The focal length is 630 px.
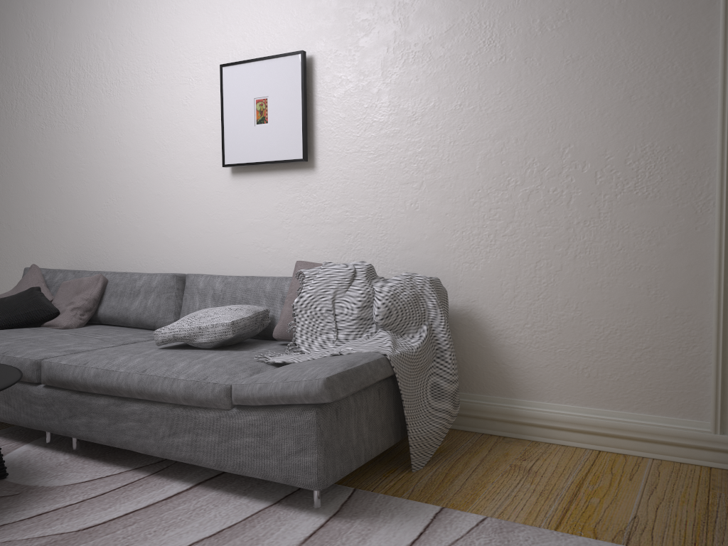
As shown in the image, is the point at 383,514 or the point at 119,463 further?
the point at 119,463

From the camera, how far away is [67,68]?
4282 millimetres

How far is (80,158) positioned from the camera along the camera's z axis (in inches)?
168

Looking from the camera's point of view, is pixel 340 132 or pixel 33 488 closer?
pixel 33 488

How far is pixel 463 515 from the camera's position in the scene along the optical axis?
6.94 feet

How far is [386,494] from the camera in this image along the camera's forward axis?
2319 mm

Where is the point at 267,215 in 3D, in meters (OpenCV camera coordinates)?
(-0.69, -0.33, 3.55)

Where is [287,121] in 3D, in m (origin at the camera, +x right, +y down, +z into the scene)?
(-0.54, -0.82, 3.37)

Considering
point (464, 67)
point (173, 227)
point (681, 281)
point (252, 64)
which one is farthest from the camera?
point (173, 227)

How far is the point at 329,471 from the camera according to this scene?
6.96ft

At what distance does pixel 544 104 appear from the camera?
279 centimetres

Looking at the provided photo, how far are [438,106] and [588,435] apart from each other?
1.66 meters

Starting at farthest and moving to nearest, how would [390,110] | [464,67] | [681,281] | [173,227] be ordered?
[173,227] → [390,110] → [464,67] → [681,281]

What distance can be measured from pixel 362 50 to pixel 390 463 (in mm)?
2014

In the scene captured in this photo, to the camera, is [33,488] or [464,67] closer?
[33,488]

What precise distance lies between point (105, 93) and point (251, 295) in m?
1.95

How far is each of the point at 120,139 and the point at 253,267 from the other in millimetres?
1350

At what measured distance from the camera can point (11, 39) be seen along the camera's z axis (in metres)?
4.55

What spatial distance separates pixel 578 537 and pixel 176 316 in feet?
7.81

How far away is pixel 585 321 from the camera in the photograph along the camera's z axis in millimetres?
2765

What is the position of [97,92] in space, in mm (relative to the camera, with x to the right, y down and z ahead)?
(-1928, -1194, 4156)

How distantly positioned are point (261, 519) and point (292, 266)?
1638 millimetres

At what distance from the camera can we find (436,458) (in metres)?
2.69
